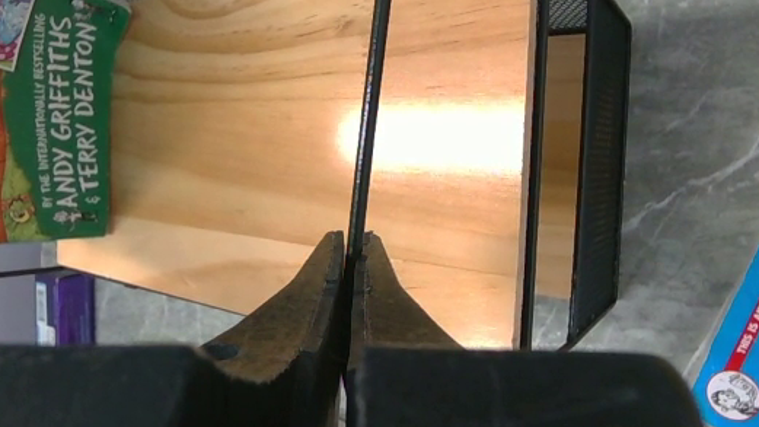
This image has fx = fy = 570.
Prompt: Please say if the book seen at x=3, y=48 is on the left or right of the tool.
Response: Left, I think.

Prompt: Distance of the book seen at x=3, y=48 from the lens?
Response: Approximately 25.0 centimetres.

